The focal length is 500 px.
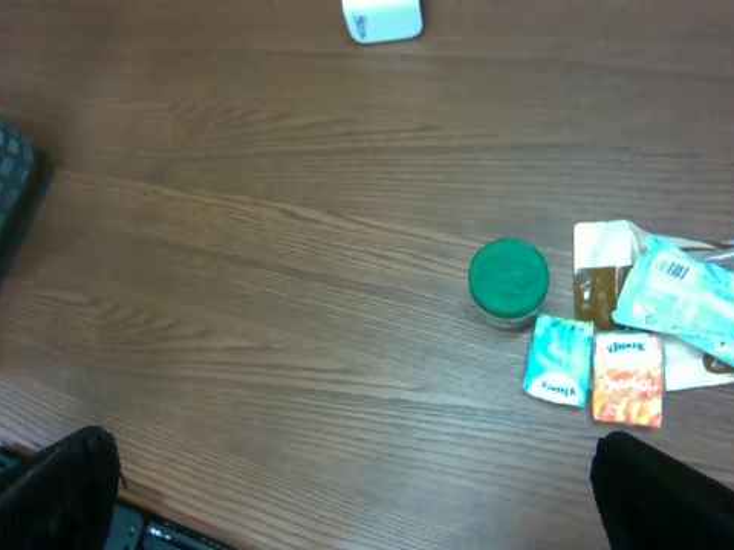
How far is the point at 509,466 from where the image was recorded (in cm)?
45.1

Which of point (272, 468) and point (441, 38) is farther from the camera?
point (441, 38)

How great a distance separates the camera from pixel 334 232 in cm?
55.9

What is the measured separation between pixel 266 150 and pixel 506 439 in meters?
0.426

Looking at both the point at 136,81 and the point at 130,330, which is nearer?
the point at 130,330

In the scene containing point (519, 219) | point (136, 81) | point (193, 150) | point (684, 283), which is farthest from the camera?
point (136, 81)

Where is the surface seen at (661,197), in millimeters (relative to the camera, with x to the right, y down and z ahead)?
(281, -74, 476)

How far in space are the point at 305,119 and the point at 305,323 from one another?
9.96 inches

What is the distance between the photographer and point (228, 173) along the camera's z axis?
619 millimetres

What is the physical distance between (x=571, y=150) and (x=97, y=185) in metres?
0.604

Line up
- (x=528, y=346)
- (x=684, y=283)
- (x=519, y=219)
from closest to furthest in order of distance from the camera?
(x=684, y=283) < (x=528, y=346) < (x=519, y=219)

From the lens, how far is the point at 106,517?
9.2cm

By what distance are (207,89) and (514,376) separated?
0.533 meters

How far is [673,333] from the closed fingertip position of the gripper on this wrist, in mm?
395

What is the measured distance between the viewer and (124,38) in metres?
0.736

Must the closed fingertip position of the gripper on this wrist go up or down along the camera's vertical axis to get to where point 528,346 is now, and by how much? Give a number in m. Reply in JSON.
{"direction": "down", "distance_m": 0.033}

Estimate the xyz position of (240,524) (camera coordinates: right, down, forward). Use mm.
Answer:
(-129, 256, 504)

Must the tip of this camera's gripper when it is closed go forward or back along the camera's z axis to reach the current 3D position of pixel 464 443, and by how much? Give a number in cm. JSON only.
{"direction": "forward", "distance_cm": 37.2}

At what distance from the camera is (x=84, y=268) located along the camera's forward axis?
64.3 cm

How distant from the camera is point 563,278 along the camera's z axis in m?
0.481

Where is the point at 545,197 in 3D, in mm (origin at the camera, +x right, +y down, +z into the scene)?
(181, -79, 506)

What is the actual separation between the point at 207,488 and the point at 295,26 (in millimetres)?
575

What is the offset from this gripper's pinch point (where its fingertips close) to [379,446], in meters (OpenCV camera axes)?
(0.014, 0.134, 0.392)

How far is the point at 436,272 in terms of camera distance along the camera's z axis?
0.516 m

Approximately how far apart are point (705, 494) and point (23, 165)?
0.788m

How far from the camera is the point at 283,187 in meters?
0.592

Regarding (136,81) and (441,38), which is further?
(136,81)
